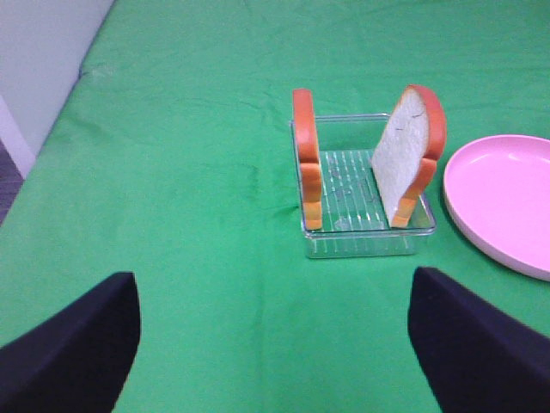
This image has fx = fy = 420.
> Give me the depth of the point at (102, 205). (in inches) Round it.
That's 20 inches.
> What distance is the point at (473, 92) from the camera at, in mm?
Approximately 667 millimeters.
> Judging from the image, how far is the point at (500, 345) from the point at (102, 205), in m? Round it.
Looks like 0.49 meters.
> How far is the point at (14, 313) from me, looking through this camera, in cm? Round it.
Looks like 41 centimeters.
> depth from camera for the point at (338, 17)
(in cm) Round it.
85 centimeters, roughly.
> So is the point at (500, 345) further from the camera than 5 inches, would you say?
No.
